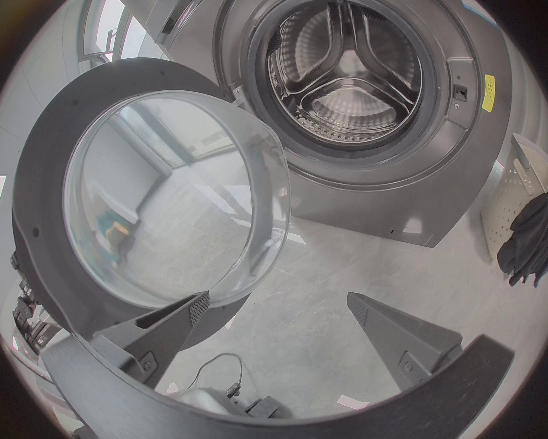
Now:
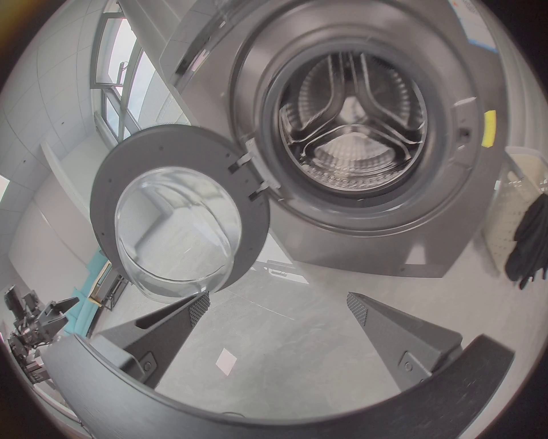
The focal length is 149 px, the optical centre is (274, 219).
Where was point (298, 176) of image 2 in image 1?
[290, 127]
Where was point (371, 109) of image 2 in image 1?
[370, 64]
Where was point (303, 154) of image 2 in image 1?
[300, 107]
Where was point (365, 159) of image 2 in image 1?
[366, 116]
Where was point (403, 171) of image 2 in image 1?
[398, 126]
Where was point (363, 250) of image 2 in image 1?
[353, 206]
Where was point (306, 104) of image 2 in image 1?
[306, 56]
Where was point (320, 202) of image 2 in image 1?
[310, 152]
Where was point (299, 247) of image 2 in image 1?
[291, 201]
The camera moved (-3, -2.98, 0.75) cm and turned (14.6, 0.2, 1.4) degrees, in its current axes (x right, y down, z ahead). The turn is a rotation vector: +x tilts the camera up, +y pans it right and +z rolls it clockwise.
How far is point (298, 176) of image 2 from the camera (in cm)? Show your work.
Match in image 1: (290, 127)
Lens distortion: too large to triangulate
Estimated depth ≈ 35.5 cm
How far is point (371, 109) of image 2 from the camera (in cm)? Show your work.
Match in image 1: (370, 64)
Lens distortion: too large to triangulate
Estimated depth ≈ 32.9 cm
